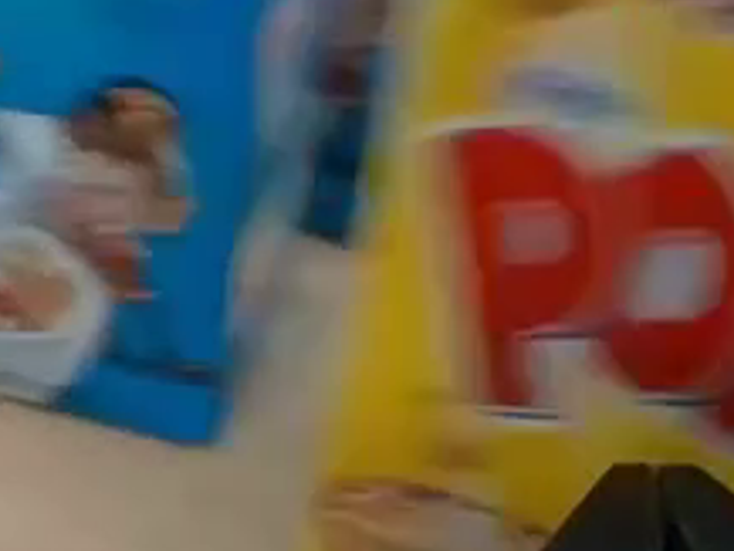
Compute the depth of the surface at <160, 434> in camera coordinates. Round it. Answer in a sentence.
The camera is separated from the surface at <160, 434> by 17 cm.
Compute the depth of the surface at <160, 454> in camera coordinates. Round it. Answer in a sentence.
The camera is separated from the surface at <160, 454> by 17 cm.
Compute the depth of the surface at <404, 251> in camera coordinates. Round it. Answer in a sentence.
The camera is separated from the surface at <404, 251> by 11 cm.
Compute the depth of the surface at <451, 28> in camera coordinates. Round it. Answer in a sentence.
The camera is separated from the surface at <451, 28> by 9 cm.
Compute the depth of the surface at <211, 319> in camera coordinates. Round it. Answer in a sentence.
The camera is separated from the surface at <211, 319> by 16 cm.
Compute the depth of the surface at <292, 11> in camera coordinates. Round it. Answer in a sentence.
The camera is separated from the surface at <292, 11> by 14 cm.
